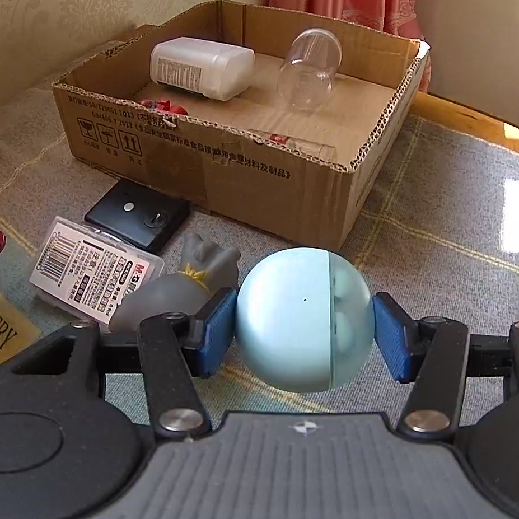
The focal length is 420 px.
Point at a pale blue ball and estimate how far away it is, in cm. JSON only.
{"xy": [305, 317], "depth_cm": 12.5}
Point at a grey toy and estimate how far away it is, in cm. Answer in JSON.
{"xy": [208, 267], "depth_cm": 22.0}
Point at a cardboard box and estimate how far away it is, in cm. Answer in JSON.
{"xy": [205, 158], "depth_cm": 26.1}
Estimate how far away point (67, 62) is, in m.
0.479
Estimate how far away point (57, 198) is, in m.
0.298
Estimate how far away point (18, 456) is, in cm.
3.8
